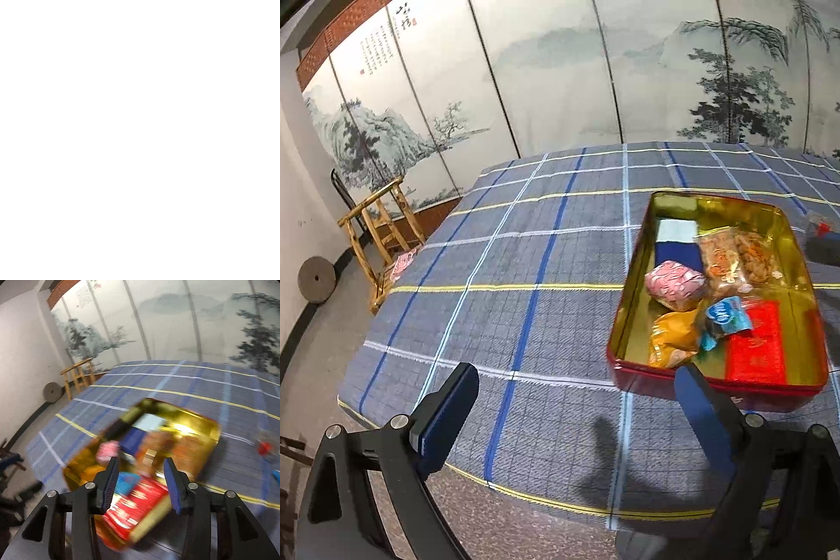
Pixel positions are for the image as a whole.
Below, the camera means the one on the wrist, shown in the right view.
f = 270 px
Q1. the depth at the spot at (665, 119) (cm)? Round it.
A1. It's about 92 cm away.

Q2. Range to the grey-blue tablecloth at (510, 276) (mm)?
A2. Roughly 334 mm from the viewpoint.

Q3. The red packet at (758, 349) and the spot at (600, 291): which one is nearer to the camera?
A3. The red packet at (758, 349) is the nearer one.

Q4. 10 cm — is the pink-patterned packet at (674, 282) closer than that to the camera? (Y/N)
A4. N

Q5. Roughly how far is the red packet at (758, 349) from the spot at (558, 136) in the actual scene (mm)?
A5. About 1188 mm, straight-line.

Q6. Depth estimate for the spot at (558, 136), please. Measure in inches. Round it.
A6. Looks like 43 in.

